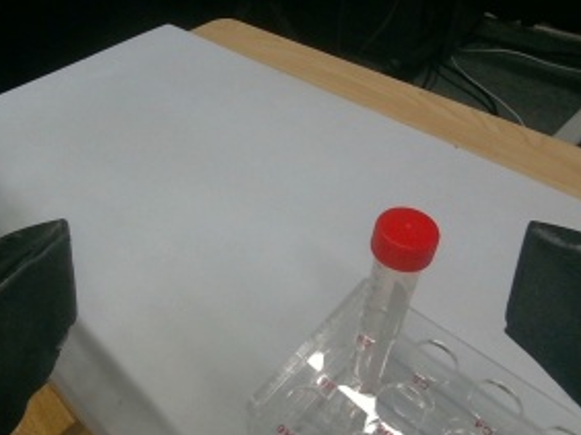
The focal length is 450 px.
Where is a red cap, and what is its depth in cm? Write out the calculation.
Pixel: (406, 229)
Endpoints: (376, 229), (436, 250)
Size in the image = sqrt((436 - 376)**2 + (250 - 229)**2) = 64 px
Real size ~ 2.0 cm
Depth = focal length * real size / size in the image = 450 * 2.0 / 64 = 14.1 cm
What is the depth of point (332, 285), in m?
0.284
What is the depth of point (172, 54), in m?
0.527
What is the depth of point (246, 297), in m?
0.282
